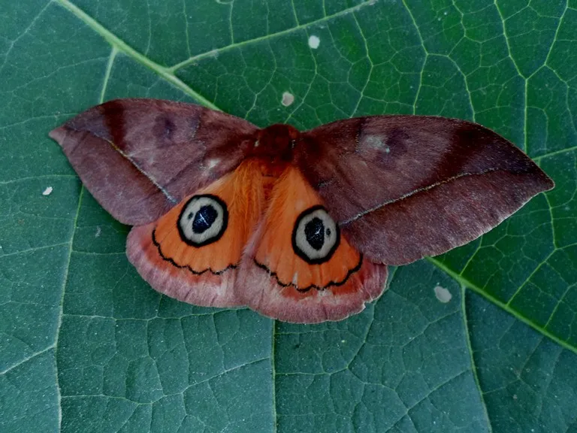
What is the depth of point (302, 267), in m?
0.080
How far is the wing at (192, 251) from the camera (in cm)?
8.9
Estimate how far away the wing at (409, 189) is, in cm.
8.4
